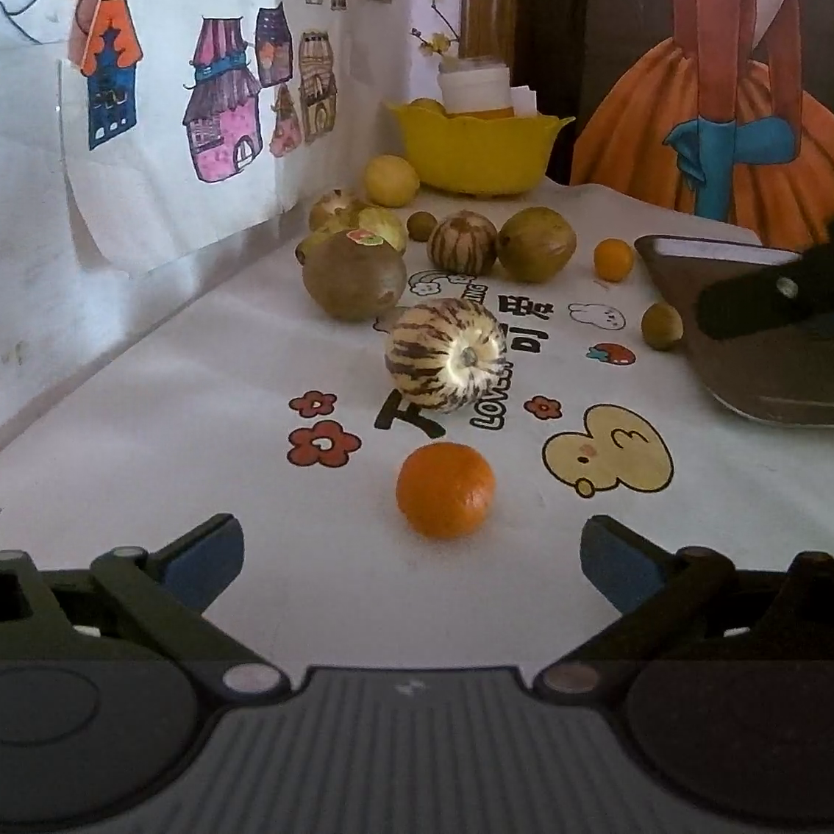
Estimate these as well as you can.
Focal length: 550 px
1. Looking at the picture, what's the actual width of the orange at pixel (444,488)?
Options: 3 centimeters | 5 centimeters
3 centimeters
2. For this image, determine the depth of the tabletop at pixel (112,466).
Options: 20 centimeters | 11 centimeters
20 centimeters
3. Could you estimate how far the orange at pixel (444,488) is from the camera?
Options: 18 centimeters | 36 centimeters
18 centimeters
